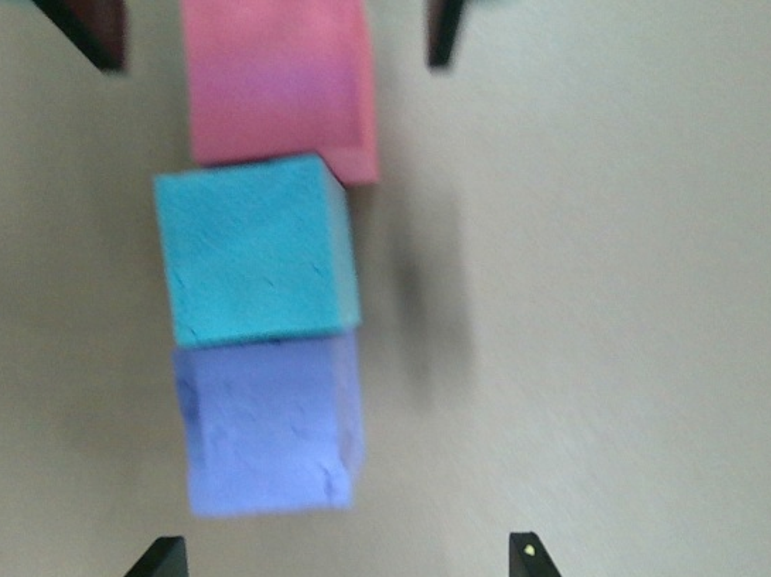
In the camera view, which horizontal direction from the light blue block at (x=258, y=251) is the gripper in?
right
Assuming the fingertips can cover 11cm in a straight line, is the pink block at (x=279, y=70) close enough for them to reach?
nope
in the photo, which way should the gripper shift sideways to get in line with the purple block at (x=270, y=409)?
left
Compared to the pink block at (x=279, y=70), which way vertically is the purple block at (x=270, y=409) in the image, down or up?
down
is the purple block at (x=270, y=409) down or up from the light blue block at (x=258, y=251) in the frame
down
